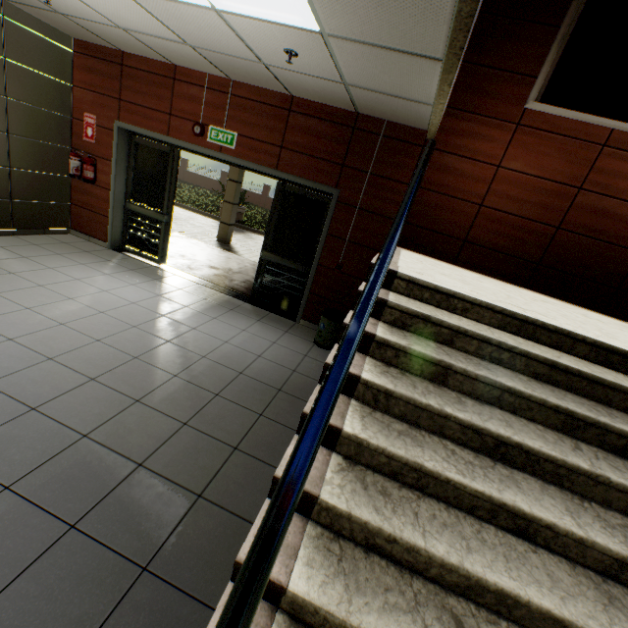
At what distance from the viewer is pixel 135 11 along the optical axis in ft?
10.7

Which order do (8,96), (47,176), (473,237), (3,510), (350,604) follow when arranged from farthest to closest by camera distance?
(47,176)
(8,96)
(473,237)
(3,510)
(350,604)

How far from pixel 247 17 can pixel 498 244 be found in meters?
3.88

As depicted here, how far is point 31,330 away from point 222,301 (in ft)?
8.38

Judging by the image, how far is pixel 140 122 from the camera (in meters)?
5.29

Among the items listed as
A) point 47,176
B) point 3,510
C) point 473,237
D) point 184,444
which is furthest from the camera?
point 47,176

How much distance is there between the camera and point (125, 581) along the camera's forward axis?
5.44ft

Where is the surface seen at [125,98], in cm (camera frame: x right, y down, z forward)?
(-316, -360, 525)

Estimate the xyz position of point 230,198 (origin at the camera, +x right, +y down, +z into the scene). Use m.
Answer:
(-3.04, -4.17, 11.37)

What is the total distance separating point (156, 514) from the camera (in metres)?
2.00

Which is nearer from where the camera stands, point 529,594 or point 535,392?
point 529,594

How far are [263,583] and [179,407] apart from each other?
253cm

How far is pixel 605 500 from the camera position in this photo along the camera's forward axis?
1686 mm

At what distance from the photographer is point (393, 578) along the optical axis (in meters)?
1.38

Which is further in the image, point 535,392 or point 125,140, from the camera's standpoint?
point 125,140

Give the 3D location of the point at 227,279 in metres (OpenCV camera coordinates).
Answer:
(-1.80, -0.72, 6.50)

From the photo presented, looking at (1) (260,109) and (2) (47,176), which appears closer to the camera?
(1) (260,109)

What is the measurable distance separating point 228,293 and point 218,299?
0.39 m

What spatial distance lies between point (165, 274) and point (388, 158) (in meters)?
4.30

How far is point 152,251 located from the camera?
6242 mm

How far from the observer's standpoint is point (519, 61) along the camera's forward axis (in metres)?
3.77

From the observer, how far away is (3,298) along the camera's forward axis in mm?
3652

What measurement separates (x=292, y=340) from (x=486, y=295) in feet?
9.44
